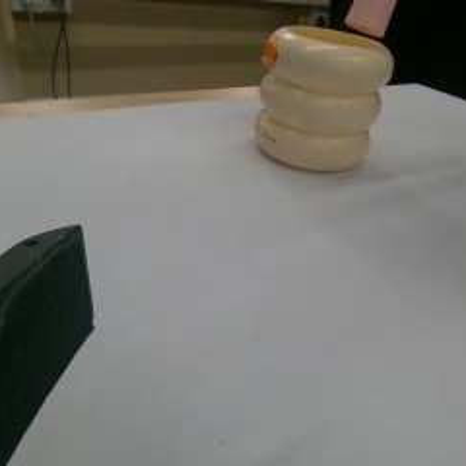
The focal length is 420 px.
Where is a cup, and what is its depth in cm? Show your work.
Pixel: (325, 96)
Edges: (261, 85), (377, 114)
Size in the image = √((377 − 261)² + (114 − 85)²) = 120 px
Actual size ≈ 9.7 cm
Distance from the camera = focal length × actual size / size in the image = 420 × 9.7 / 120 = 33.9 cm
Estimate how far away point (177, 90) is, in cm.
165.2
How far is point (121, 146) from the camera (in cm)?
35.1
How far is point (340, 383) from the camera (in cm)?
18.1
